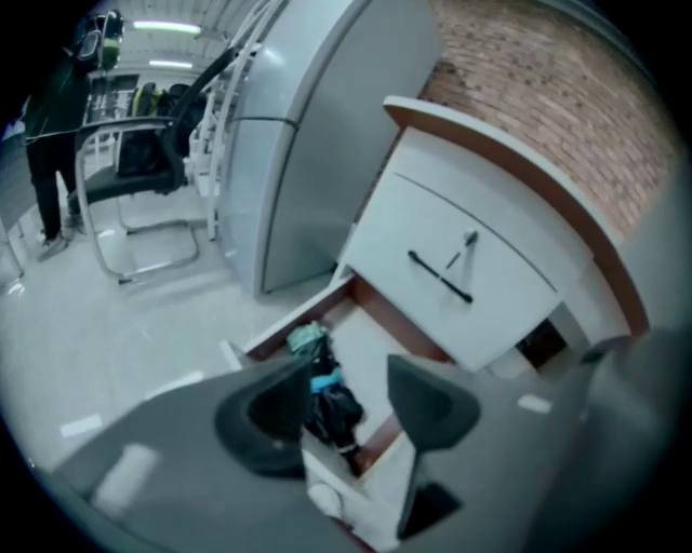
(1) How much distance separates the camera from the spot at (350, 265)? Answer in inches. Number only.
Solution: 12.6
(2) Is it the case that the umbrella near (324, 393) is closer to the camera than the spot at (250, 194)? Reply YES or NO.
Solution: YES.
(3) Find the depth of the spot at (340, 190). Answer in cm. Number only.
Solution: 61.0
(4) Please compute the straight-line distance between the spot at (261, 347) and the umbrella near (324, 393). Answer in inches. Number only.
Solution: 5.6
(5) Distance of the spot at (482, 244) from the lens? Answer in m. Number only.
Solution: 0.172
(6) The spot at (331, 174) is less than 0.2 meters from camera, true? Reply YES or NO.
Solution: NO.
